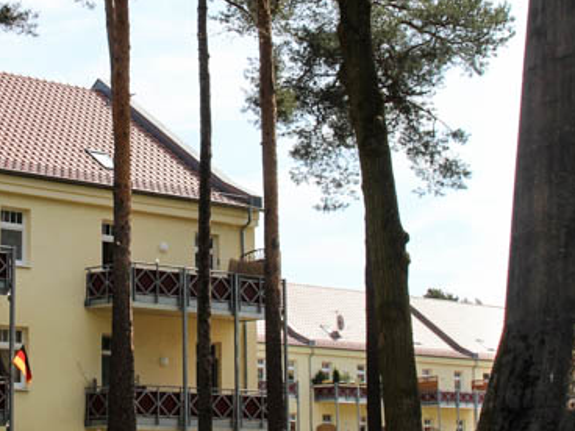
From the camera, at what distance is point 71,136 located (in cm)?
3395

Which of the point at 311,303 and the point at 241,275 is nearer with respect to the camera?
the point at 241,275

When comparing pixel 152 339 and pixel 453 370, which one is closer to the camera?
pixel 152 339

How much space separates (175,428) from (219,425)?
4.15ft

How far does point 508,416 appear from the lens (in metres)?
20.5

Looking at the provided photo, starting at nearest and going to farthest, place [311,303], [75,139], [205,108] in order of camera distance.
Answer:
[205,108]
[75,139]
[311,303]

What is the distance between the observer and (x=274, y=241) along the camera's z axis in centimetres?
2158

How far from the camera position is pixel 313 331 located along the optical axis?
2196 inches

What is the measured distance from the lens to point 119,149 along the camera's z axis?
19.0m

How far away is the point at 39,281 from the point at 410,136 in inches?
387

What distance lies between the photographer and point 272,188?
21.6 meters

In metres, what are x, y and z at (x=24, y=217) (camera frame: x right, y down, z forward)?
(-6.07, 0.06, 31.39)

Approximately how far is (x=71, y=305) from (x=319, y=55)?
9.67m

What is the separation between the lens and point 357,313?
60.1 m

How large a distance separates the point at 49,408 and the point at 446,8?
13.3 meters

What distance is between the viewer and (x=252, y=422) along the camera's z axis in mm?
33719

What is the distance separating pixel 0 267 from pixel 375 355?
8.95m

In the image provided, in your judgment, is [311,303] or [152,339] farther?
[311,303]

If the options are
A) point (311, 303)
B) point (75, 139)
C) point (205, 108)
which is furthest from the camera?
point (311, 303)

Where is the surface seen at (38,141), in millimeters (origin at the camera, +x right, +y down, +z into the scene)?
(-6004, -1787, 32757)

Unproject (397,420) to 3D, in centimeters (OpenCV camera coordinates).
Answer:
(82, 155, 1051)

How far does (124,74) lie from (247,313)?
16215 mm

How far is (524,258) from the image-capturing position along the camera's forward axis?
70.8ft
